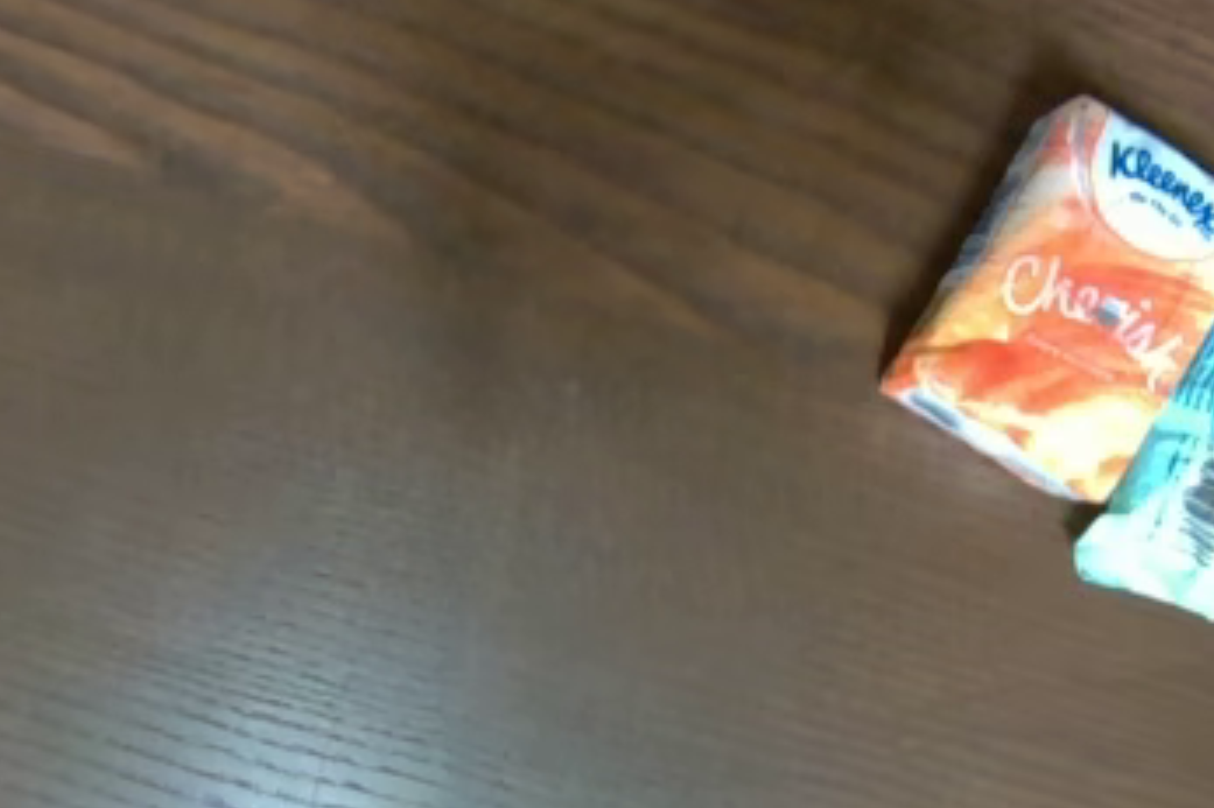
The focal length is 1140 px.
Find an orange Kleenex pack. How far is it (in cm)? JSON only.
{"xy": [1107, 257], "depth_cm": 24.0}
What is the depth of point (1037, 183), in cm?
24.3
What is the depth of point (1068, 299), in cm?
24.2
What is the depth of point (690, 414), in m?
0.269
